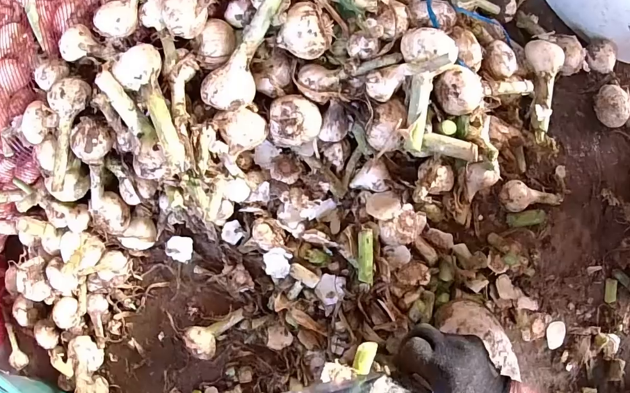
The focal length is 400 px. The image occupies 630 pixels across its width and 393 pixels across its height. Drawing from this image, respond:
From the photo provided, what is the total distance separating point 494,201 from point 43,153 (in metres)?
0.529

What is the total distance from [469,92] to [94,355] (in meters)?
0.616

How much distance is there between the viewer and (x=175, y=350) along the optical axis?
0.506 metres

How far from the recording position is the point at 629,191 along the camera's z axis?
417 mm

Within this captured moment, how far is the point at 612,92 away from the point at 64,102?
63.2cm

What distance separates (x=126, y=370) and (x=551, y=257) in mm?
638

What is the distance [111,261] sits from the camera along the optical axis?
18.65 inches

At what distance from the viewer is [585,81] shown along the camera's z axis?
0.442m

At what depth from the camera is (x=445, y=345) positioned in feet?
0.927

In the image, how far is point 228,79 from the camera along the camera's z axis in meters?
0.352

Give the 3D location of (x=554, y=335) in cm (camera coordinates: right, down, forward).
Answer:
(31.0, 16.9, 41.6)

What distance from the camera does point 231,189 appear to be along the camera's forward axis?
1.418 feet

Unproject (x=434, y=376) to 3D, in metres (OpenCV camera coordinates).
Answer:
(0.091, 0.136, 0.269)

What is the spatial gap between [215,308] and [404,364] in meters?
0.289

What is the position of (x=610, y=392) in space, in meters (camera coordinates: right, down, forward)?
(0.429, 0.264, 0.394)

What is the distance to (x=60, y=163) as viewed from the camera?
0.352 m

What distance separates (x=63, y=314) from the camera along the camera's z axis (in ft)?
1.504
